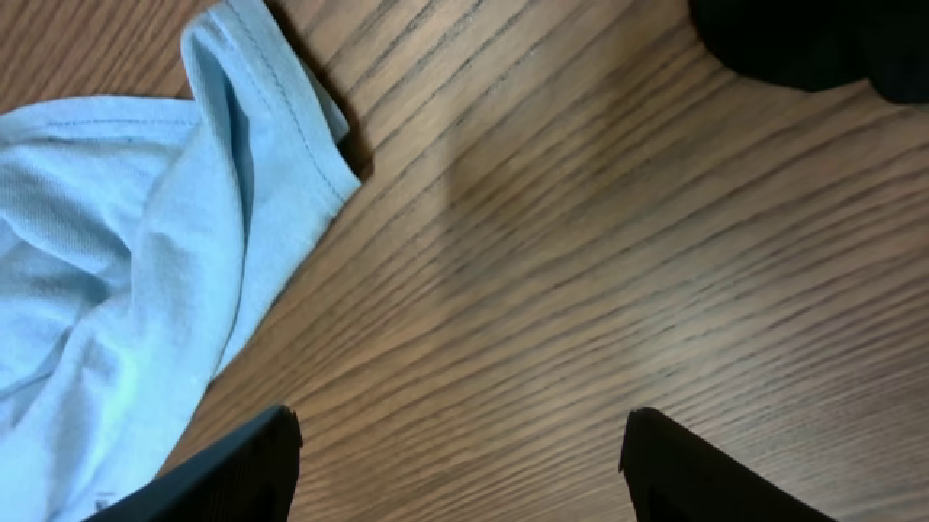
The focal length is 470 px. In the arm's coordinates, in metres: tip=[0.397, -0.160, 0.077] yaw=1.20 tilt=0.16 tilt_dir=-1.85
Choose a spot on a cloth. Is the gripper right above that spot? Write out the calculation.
Cloth: at (172, 196)
Where the gripper would land: (498, 259)
Error right in the picture ≈ -0.128 m
Error up in the picture ≈ 0.016 m
Picture right, in the arm's axes = (cos(yaw), sin(yaw)) = (cos(1.20), sin(1.20)) = (0.362, 0.932)
Picture up, in the arm's axes = (-sin(yaw), cos(yaw)) = (-0.932, 0.362)
Move = error right · picture right + error up · picture up = -0.128 · (0.362, 0.932) + 0.016 · (-0.932, 0.362) = (-0.061, -0.114) m
Goal = tip + move = (0.397, -0.160) + (-0.061, -0.114) = (0.336, -0.274) m
Distance to move = √((-0.061)² + (-0.114)²) = 0.129 m
Lined up (within 0.02 m)? 0.129 ≥ 0.02, so no
